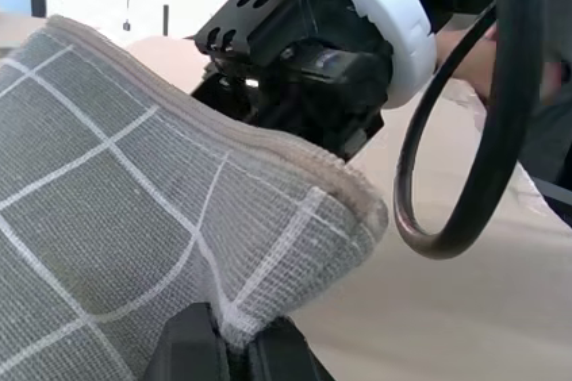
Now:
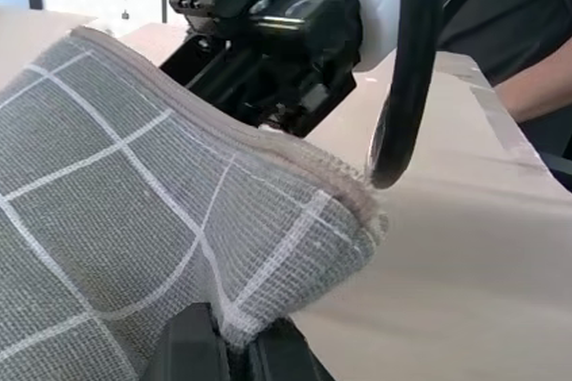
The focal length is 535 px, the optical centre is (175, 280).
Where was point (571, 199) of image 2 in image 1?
[565, 229]
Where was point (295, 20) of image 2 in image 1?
moved
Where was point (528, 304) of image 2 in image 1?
[522, 335]
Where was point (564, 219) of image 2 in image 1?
[559, 249]
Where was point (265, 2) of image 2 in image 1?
moved
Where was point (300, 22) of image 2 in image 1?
moved
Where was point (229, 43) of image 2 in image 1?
moved
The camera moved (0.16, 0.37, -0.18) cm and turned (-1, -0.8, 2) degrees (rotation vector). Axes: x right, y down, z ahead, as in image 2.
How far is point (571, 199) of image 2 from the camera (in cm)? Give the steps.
Same point in image 1: (565, 229)
Lens distortion: too large to triangulate
Depth by eye ≈ 28.5 cm
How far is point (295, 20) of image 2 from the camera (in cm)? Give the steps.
Same point in image 1: it moved, so can't triangulate
Depth by eye ≈ 14.5 cm
